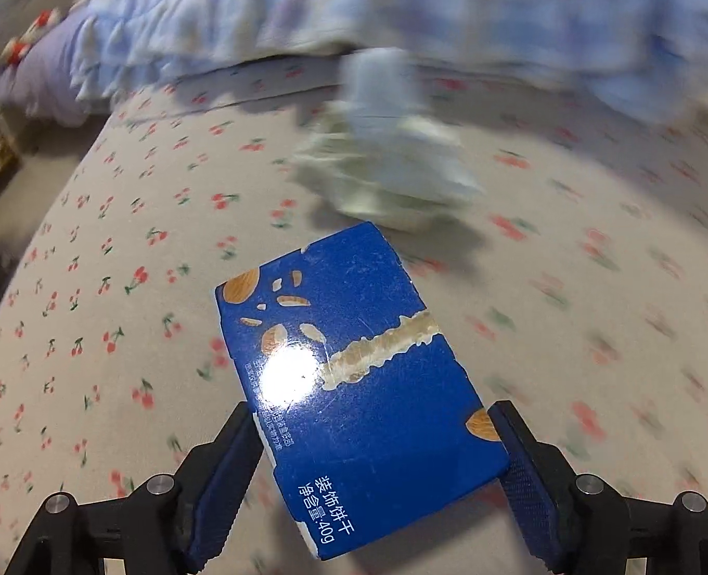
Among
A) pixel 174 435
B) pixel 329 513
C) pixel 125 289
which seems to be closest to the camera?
pixel 329 513

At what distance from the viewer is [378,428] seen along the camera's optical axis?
0.292 feet

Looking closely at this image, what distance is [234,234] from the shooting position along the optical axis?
163 mm

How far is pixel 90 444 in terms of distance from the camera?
0.129m

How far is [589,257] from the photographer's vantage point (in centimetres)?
12.1

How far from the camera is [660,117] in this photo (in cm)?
11.5

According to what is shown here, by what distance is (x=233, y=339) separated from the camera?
4.24 inches

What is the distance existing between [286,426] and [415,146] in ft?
0.312

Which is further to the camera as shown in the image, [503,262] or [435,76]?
[435,76]

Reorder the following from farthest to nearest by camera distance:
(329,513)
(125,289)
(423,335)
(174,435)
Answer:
(125,289) > (174,435) > (423,335) > (329,513)

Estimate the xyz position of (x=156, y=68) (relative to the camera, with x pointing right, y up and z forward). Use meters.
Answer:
(-0.178, 0.194, 0.235)

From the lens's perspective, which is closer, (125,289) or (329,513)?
(329,513)

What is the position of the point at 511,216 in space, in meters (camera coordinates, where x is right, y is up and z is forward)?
(0.065, 0.030, 0.136)

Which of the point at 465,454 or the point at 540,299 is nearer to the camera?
the point at 465,454

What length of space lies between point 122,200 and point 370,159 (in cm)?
18.5

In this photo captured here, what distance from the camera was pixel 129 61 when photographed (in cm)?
23.5

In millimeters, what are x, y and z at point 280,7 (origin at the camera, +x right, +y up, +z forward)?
(-44, 155, 148)

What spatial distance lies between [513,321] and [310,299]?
7.2 centimetres

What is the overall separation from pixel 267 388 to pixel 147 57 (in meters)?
0.303

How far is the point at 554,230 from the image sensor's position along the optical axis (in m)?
0.129

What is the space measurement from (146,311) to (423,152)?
0.146m

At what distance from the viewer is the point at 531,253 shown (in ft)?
0.417

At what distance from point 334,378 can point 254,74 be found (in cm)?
23.3
